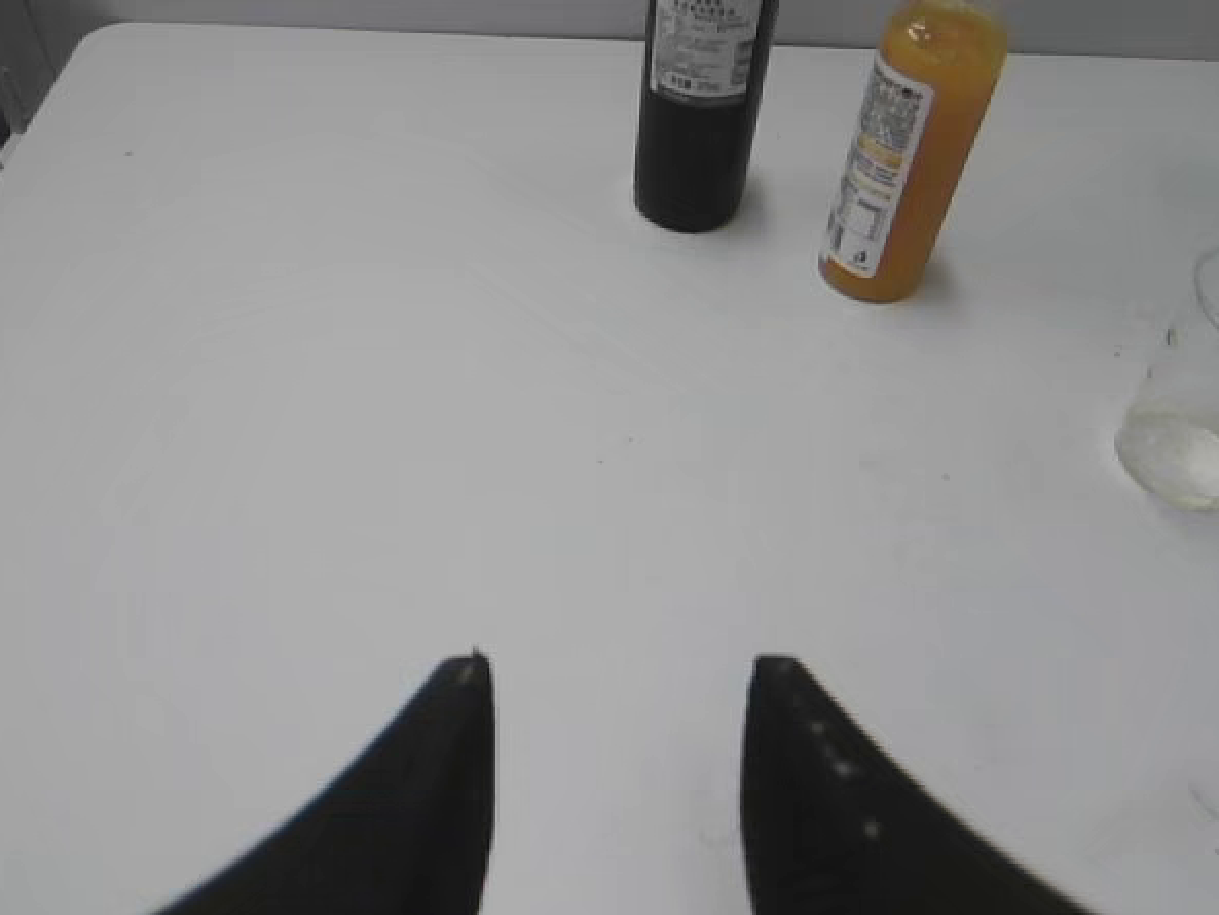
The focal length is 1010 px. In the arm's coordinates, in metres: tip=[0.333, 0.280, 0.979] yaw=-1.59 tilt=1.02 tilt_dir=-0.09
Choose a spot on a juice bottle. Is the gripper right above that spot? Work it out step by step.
Juice bottle: at (940, 52)
Going straight down, the gripper lands: below the picture
Offset right in the picture ≈ 0.146 m
Offset up in the picture ≈ 0.344 m
Picture right, in the arm's axes = (cos(yaw), sin(yaw)) = (cos(-1.59), sin(-1.59)) = (-0.019, -1.000)
Picture up, in the arm's axes = (-sin(yaw), cos(yaw)) = (1.000, -0.019)
Move = offset right · picture right + offset up · picture up = 0.146 · (-0.019, -1.000) + 0.344 · (1.000, -0.019) = (0.341, -0.153) m
Goal = tip + move = (0.333, 0.280) + (0.341, -0.153) = (0.674, 0.127) m
Distance to move = √(0.341² + (-0.153)²) = 0.374 m
Lined up (within 0.02 m)? 0.374 ≥ 0.02, so no
